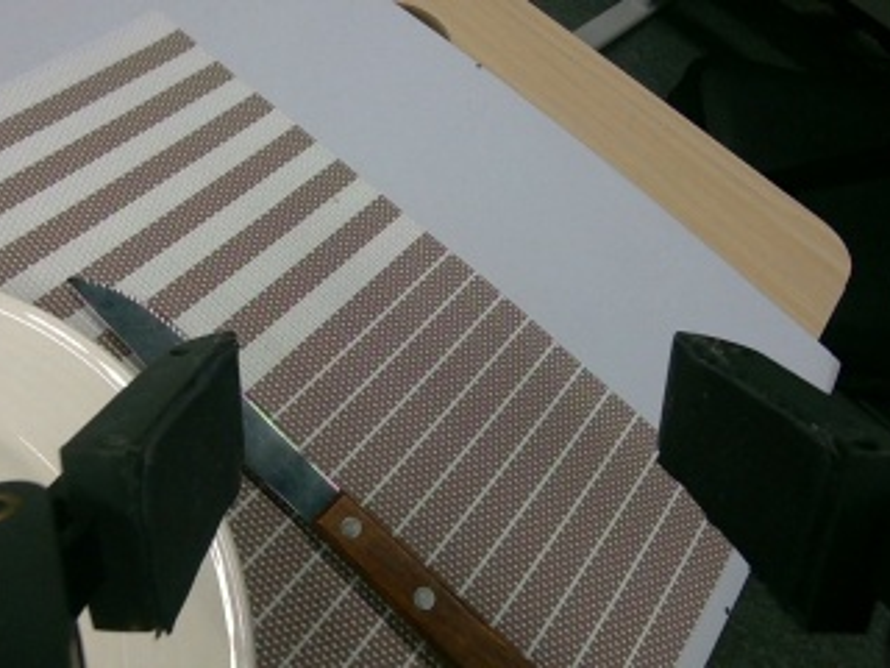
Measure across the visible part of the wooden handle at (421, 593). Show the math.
Real size ~ 1.4 cm
Edge pixels: (400, 616), (436, 578)
Size in the image = sqrt((436 - 400)**2 + (616 - 578)**2) = 52 px
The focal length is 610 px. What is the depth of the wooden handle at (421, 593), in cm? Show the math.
Depth = focal length * real size / size in the image = 610 * 1.4 / 52 = 16.4 cm
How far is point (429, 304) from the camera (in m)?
0.215
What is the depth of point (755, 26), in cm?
153.6
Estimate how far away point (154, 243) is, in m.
0.205
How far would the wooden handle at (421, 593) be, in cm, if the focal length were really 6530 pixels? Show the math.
Depth = focal length * real size / size in the image = 6530 * 1.4 / 52 = 175.8 cm
